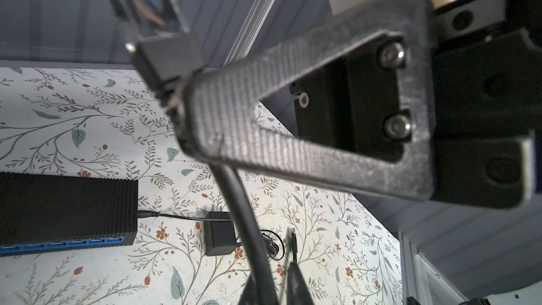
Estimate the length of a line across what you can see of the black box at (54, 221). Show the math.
True size ≈ 6.9 cm
Opposite edges: (54, 175), (54, 251)
Apparent size = 251 − 175 = 76 px
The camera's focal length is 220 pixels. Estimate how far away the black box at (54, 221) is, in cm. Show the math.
Depth = focal length × true size / apparent size = 220 × 6.9 / 76 = 20.0 cm
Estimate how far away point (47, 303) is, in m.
0.185
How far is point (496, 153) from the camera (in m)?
0.064
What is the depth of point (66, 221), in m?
0.207
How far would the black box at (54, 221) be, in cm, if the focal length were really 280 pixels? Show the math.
Depth = focal length × true size / apparent size = 280 × 6.9 / 76 = 25.4 cm
